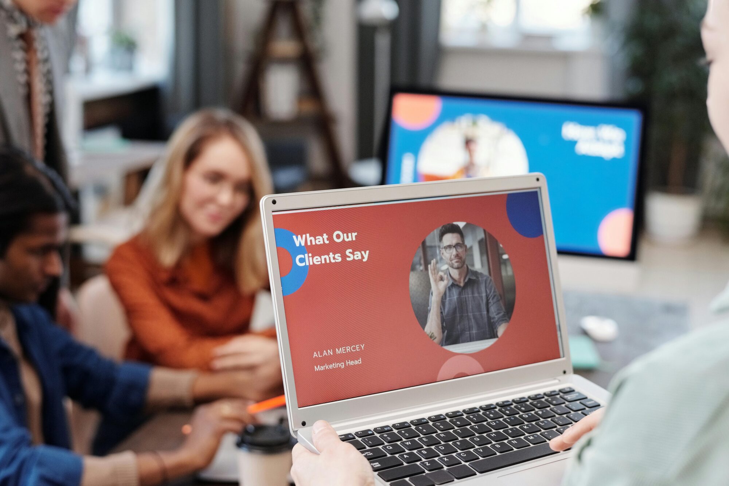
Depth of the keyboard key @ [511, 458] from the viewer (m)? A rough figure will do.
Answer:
The depth is 1.3 meters.
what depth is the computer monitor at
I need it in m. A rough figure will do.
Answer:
Depth: 2.0 meters.
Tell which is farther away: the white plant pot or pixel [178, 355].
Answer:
The white plant pot sits farther back.
